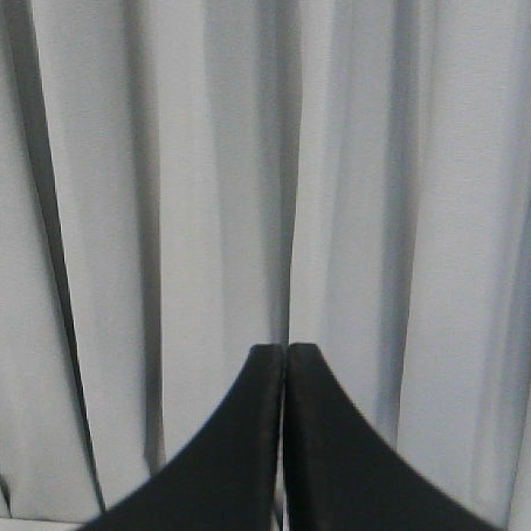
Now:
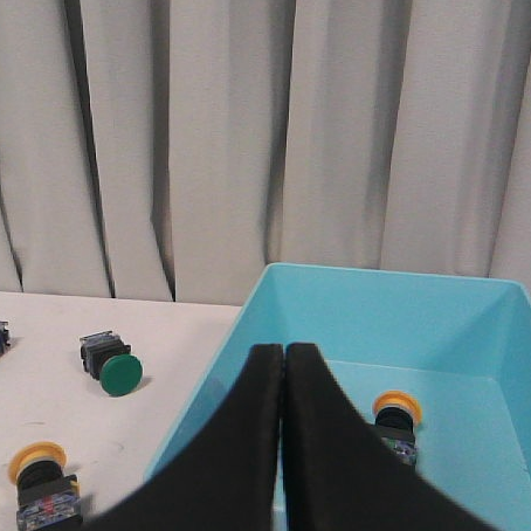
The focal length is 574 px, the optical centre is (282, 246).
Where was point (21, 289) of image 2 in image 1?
[9, 515]
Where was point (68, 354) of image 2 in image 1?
out of view
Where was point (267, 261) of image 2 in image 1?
hidden
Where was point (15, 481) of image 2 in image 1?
out of view
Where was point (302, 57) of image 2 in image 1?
[300, 312]
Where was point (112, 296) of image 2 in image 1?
hidden
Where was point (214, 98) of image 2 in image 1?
[209, 347]
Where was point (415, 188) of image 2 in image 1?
[427, 432]
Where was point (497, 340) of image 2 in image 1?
out of view
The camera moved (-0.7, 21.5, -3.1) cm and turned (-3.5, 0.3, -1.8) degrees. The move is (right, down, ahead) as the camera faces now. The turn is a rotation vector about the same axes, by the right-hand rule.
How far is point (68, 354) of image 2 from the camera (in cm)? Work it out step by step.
In image 1: out of view, so can't triangulate
Depth by eye ≈ 60.2 cm
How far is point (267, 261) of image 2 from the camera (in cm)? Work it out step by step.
In image 1: hidden, so can't triangulate
Depth by eye ≈ 69.6 cm
